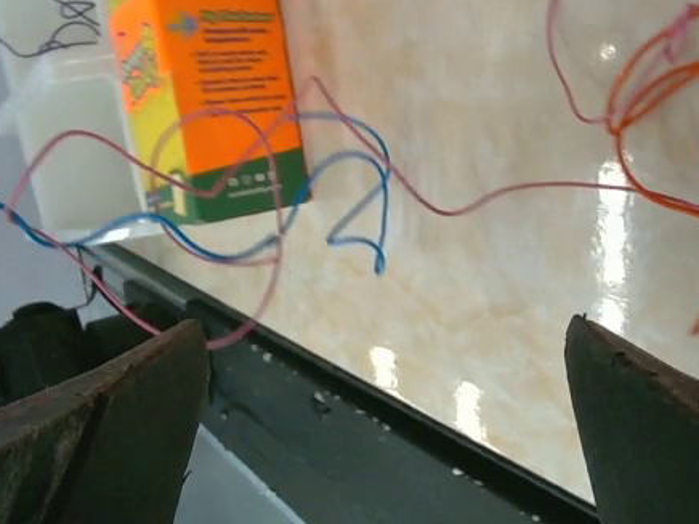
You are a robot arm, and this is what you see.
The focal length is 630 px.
Is the orange box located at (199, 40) leftwards compared to the claw? Write 1 for yes and 0 for no.
Answer:
1
How far back from the lens is the orange box, in centimetres? Roughly is fine.
Answer:
30
